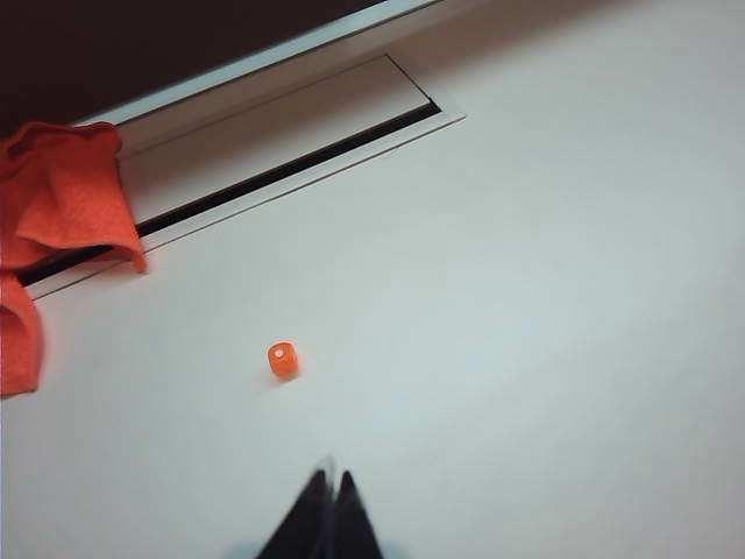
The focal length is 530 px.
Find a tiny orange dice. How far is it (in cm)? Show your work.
Pixel: (283, 358)
Edge pixels: (278, 344), (288, 376)
Apparent span = sqrt((288 - 278)^2 + (376 - 344)^2) = 34 px
True span ≈ 1.7 cm
Depth = focal length * true span / apparent span = 530 * 1.7 / 34 = 26.5 cm
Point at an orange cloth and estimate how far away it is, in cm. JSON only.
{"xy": [63, 200], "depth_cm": 32.5}
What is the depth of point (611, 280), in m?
0.263
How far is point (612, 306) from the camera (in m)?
0.253
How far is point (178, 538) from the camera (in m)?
0.220
